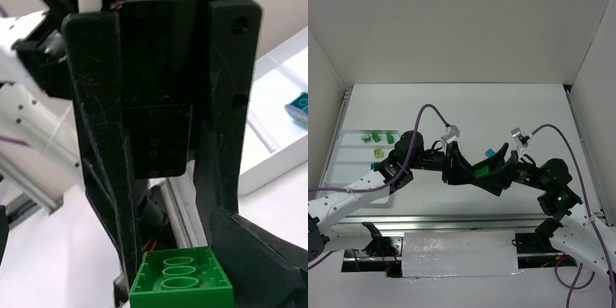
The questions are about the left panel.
(1) How far should the hand move laterally to line up with the brick at (x=182, y=288)?
Solution: right by 24 mm
(2) What depth does the camera see the brick at (x=182, y=288) at?
Solution: ~110 mm
